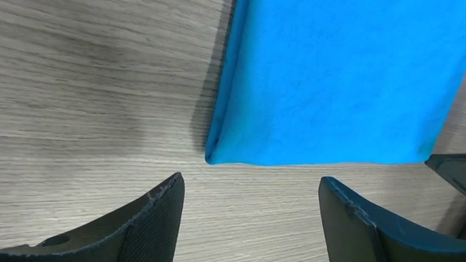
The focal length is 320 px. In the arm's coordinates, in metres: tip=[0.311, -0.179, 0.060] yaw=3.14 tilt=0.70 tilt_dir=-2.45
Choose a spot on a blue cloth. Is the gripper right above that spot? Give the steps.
Blue cloth: at (353, 41)
Spot straight below the gripper: (222, 154)
Error right in the image ≈ 0.095 m
Error up in the image ≈ 0.051 m
Image right, in the arm's axes = (cos(yaw), sin(yaw)) = (cos(3.14), sin(3.14)) = (-1.000, 0.002)
Image up, in the arm's axes = (-sin(yaw), cos(yaw)) = (-0.002, -1.000)
Move = error right × image right + error up × image up = 0.095 × (-1.000, 0.002) + 0.051 × (-0.002, -1.000) = (-0.095, -0.051) m
Goal = tip + move = (0.311, -0.179) + (-0.095, -0.051) = (0.216, -0.230) m
Distance to move = √((-0.095)² + (-0.051)²) = 0.108 m
Lined up (within 0.02 m)? 0.108 ≥ 0.02, so no
